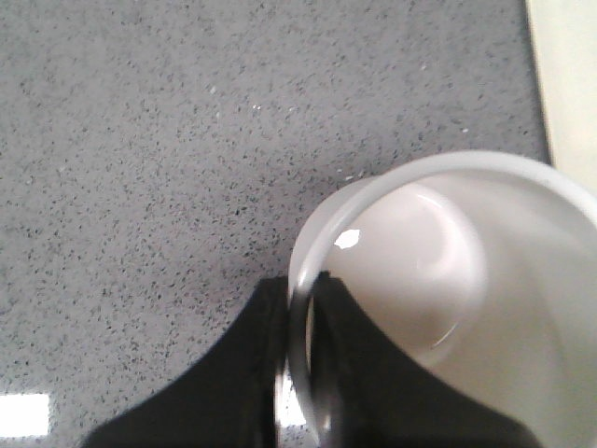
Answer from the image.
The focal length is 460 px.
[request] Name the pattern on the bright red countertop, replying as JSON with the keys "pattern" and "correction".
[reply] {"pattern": "speckled", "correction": "the countertop is grey, not bright red"}
[request] From where this photo was taken, how far away is the spot at (198, 32) in cm?
[reply] Roughly 33.4cm from the viewpoint.
[request] Okay, the mug at pixel (449, 300) versus the spot at (138, 194): which one's closer to the camera?
[reply] The mug at pixel (449, 300) is closer to the camera.
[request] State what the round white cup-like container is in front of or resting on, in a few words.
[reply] a speckled surface
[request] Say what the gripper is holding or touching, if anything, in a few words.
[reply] the rim of a white cup-like container
[request] Estimate how far from the lens the spot at (22, 186) is. Give it in cm.
[reply] Its depth is about 32.8cm.
